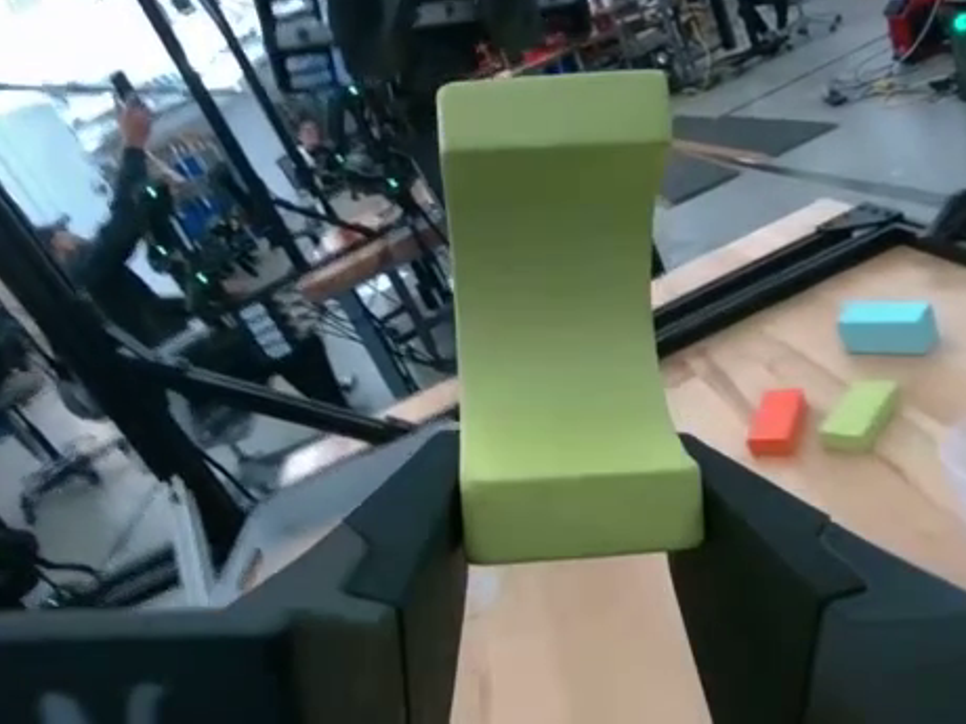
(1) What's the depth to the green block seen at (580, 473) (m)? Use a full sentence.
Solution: The distance from the camera to the green block seen at (580, 473) is 0.084 m.
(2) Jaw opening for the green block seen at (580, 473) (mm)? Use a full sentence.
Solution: The real width of the green block seen at (580, 473) is roughly 28 mm.
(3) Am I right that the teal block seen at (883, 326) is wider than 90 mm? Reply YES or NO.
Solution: NO.
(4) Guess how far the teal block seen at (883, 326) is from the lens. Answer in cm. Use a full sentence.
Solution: The teal block seen at (883, 326) has a depth from the camera of 50.3 cm.
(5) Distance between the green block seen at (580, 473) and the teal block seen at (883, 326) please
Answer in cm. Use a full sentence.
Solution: The direct distance between the green block seen at (580, 473) and the teal block seen at (883, 326) works out to 50.1 cm.
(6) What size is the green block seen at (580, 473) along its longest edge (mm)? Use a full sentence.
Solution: A ruler laid along the green block seen at (580, 473) would read about 64 mm.
